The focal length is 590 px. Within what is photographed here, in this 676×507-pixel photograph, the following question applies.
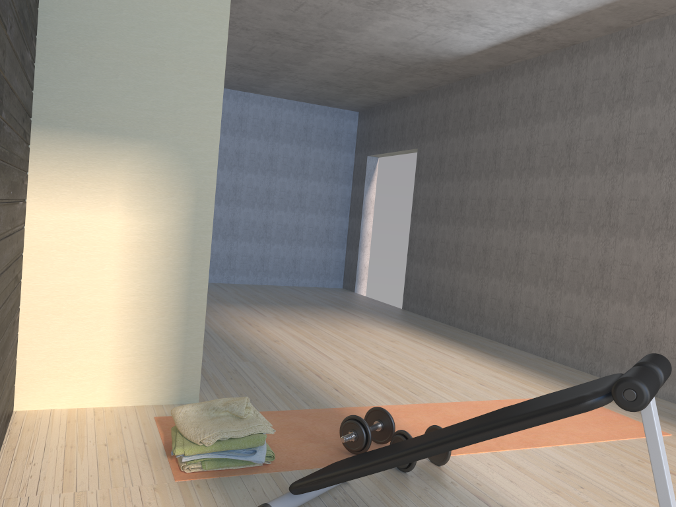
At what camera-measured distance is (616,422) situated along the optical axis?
3.49m

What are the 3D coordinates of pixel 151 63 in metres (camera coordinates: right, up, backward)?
(-0.93, 0.95, -2.92)

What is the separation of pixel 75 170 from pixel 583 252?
3918 millimetres

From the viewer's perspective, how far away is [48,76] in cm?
274

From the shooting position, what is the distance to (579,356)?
191 inches

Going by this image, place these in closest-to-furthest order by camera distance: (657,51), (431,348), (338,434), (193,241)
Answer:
(338,434) → (193,241) → (657,51) → (431,348)

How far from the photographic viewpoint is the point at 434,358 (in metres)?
4.79

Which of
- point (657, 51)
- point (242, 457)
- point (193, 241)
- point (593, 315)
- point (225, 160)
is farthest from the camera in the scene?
point (225, 160)

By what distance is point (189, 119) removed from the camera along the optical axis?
3014 mm

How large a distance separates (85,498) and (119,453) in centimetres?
39

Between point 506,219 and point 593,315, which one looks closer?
point 593,315

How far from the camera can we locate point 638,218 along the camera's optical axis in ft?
14.5

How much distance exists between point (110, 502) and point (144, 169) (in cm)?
159

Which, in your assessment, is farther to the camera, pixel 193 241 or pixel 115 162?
pixel 193 241

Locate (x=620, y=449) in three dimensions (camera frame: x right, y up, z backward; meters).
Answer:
(1.46, -1.02, -3.04)

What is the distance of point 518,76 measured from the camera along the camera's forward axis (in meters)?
5.76

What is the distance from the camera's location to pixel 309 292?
27.5 feet

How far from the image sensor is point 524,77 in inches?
223

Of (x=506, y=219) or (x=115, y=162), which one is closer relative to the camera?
(x=115, y=162)

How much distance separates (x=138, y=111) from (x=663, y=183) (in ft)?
11.9

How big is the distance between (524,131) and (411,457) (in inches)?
180

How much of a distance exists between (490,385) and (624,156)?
2108 mm

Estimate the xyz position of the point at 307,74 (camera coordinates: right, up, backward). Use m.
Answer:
(-0.36, 2.15, -7.05)
